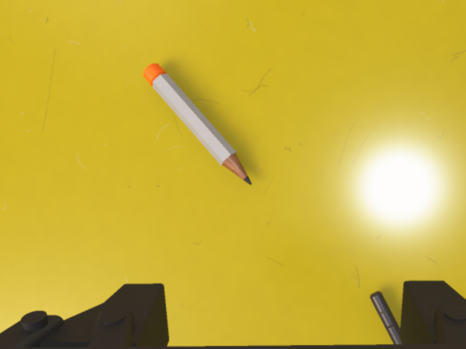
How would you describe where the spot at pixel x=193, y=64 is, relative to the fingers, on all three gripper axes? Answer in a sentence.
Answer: In the tool frame, the spot at pixel x=193, y=64 is offset from the fingertips by 49 millimetres left, 48 millimetres up and 174 millimetres forward.
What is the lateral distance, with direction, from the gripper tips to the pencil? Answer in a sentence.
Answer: I need to move sideways to line up with the pencil, and the move is 46 millimetres left.
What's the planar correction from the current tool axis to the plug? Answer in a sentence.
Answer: In its own frame, the gripper should go toward the plug by 51 millimetres right and 68 millimetres down.
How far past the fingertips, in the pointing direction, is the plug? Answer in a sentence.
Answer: For the fingertips to be even with the plug, the arm must advance 106 millimetres.
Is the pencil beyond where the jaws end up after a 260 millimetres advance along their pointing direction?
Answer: No.
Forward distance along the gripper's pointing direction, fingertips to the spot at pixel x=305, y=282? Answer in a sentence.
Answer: The axial distance from the jaws to the spot at pixel x=305, y=282 is 124 millimetres.
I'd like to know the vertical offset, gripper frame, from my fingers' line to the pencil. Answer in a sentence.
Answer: The gripper's vertical error to the pencil, expressed in its own frame, is 20 millimetres up.
